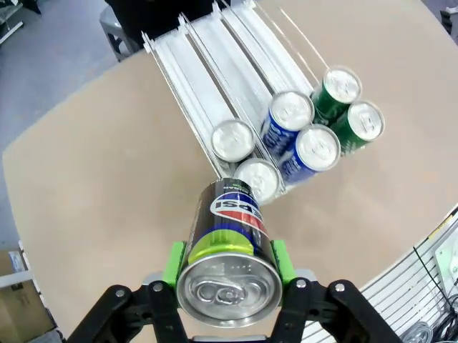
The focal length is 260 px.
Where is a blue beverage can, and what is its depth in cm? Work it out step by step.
Position in the image: (313, 153)
Opposite edges: (299, 133), (316, 172)
Apparent span = √((316 − 299)² + (172 − 133)²) = 43 px
Actual span ≈ 4.6 cm
Depth = focal length × actual span / apparent span = 260 × 4.6 / 43 = 27.8 cm
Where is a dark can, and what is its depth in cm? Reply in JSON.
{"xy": [230, 282], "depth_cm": 10.5}
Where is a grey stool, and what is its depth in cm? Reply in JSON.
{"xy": [111, 28], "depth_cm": 104.3}
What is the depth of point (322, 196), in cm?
40.4
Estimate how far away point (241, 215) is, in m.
0.137
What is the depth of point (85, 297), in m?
0.391
